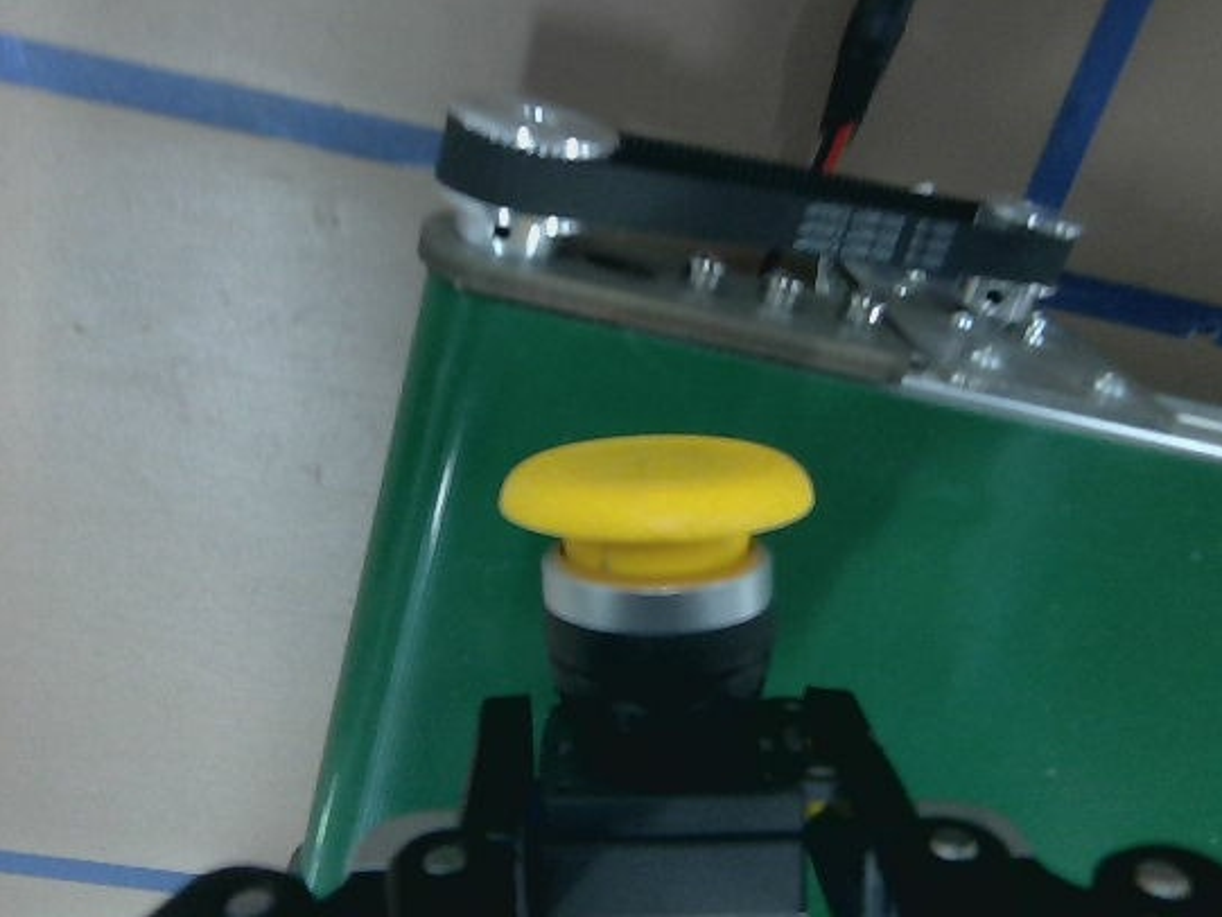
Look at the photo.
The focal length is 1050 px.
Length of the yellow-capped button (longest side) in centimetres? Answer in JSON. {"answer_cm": 4.3}
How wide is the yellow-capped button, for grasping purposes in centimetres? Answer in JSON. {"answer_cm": 2.0}
